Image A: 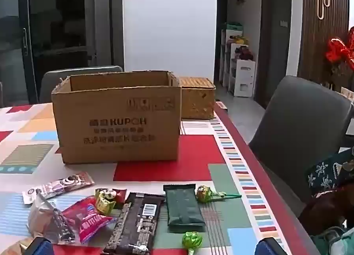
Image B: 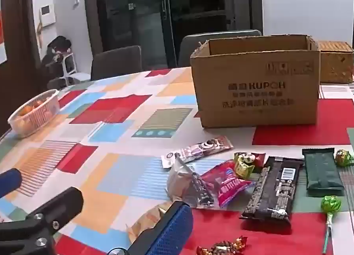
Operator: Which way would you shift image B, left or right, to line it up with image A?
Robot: left
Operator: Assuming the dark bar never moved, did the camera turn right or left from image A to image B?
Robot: left
